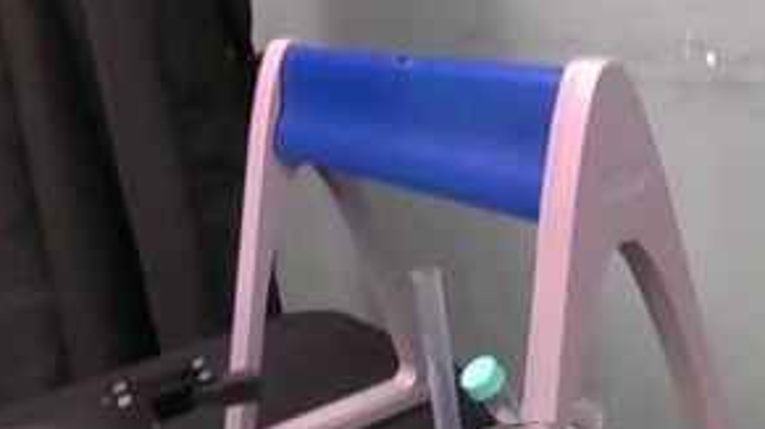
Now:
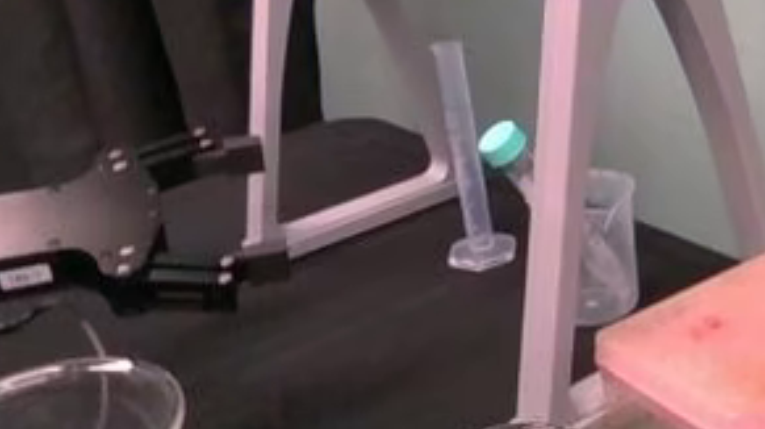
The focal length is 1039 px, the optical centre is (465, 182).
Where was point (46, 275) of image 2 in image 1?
out of view
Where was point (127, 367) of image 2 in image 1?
out of view
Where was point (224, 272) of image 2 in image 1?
out of view
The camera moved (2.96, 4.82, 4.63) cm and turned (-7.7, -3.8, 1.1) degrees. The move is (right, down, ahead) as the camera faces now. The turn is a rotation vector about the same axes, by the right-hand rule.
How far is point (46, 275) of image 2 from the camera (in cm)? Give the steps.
Match in image 1: out of view, so can't triangulate
Estimated depth ≈ 44.0 cm
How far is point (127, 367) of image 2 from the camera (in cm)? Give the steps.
Match in image 1: out of view, so can't triangulate
Estimated depth ≈ 32.2 cm
